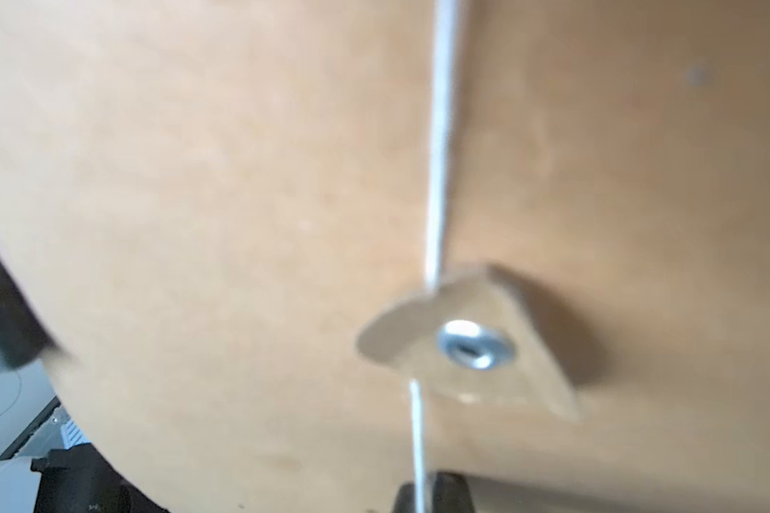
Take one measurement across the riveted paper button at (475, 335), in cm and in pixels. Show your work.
Real size: about 2.3 cm
Edges: (402, 299), (570, 382)
Apparent size = sqrt((570 - 402)^2 + (382 - 299)^2) = 187 px
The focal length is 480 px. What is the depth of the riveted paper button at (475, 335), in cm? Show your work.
Depth = focal length * real size / apparent size = 480 * 2.3 / 187 = 5.9 cm
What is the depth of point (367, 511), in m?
0.113
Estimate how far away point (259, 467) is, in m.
0.111
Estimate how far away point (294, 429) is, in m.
0.094
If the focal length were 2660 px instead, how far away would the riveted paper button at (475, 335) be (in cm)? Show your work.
Depth = focal length * real size / apparent size = 2660 * 2.3 / 187 = 32.7 cm
